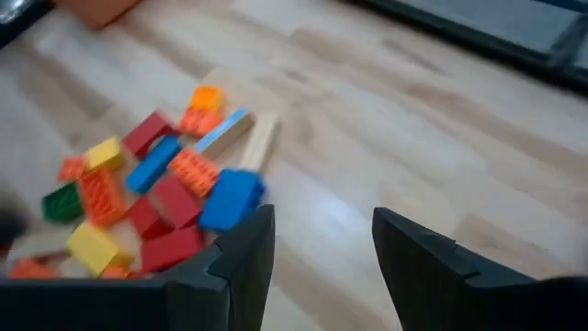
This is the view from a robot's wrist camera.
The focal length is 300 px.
> which way do i move the gripper sideways to line up with the small red block at (x=152, y=226)?
left
> Can you tell me whether the blue block at (x=140, y=180) is more than 20 cm from the gripper's fingertips in a straight line?
yes
